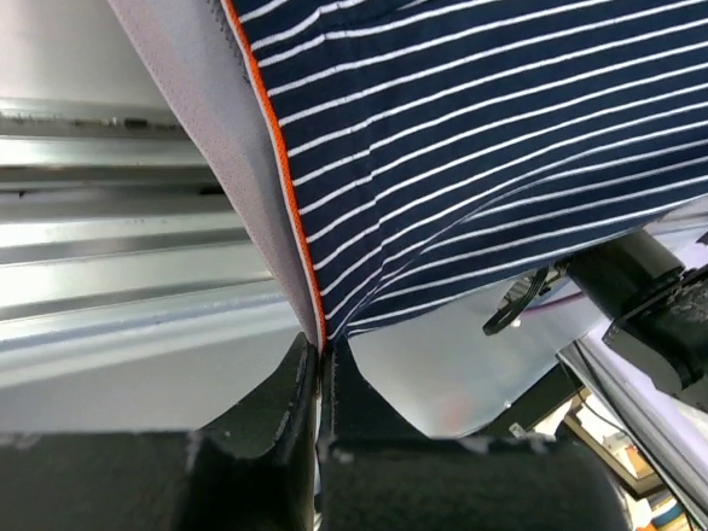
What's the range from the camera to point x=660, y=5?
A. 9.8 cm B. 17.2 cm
B
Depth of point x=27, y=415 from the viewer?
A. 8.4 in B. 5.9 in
A
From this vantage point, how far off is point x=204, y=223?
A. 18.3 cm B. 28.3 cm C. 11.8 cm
A
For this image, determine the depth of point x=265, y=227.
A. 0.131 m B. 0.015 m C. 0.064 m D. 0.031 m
A
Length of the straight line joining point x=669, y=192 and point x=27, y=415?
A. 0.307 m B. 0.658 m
A
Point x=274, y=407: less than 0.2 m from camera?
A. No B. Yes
B
